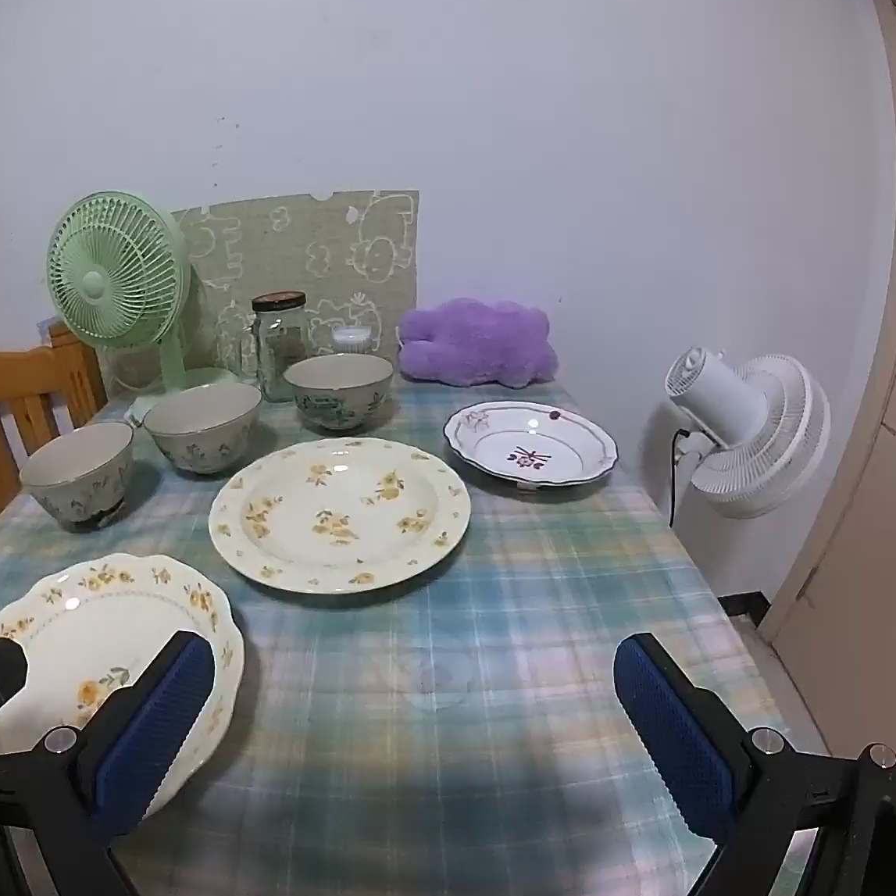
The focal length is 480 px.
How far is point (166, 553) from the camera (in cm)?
36.9
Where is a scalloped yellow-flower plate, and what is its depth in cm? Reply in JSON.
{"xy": [354, 512], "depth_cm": 41.1}
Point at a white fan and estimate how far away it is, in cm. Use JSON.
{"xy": [762, 413], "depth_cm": 58.6}
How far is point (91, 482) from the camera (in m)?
0.347
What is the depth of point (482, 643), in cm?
30.1
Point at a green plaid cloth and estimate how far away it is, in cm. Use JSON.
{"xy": [432, 776], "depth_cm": 22.5}
